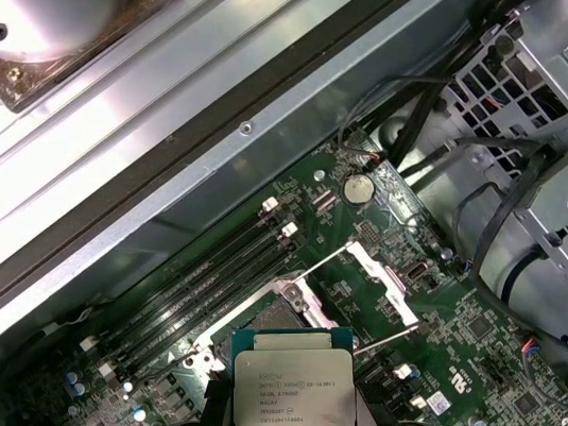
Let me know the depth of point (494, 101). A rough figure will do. I'd say 27 cm.
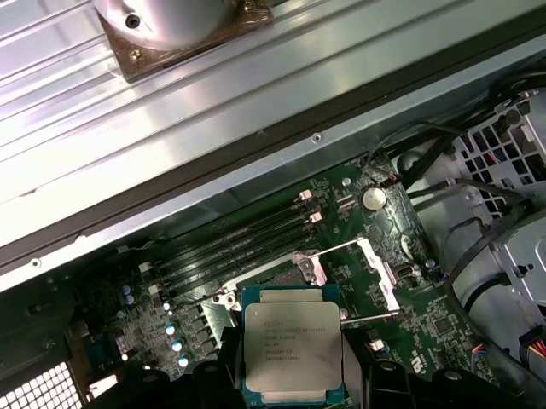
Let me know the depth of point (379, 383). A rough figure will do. I'd say 10 cm.
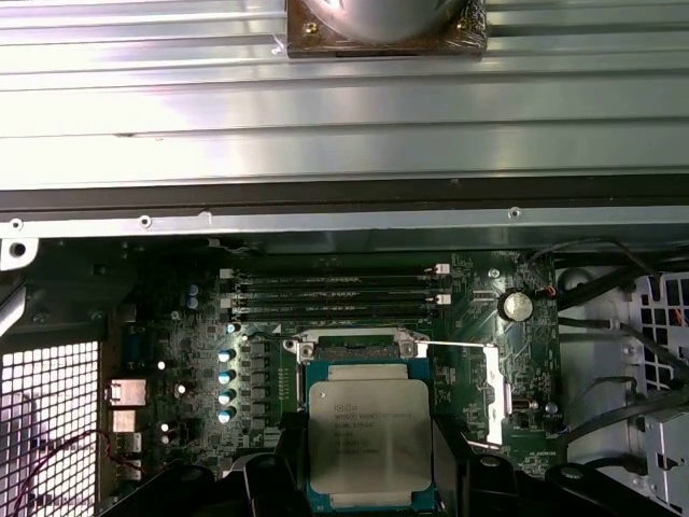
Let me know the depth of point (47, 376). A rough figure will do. I'd say 22 cm.
